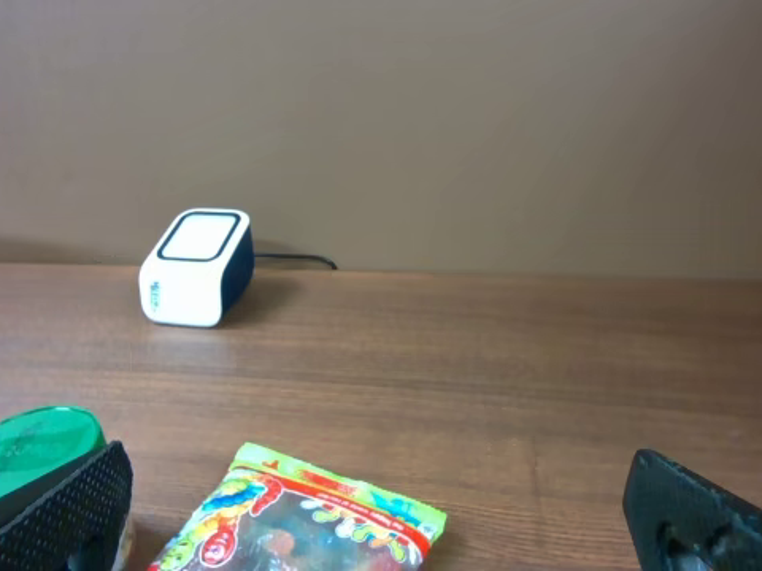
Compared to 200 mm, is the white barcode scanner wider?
no
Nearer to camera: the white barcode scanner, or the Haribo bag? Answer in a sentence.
The Haribo bag is closest.
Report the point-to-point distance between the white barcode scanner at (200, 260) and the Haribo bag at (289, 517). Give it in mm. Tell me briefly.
Estimated: 315 mm.
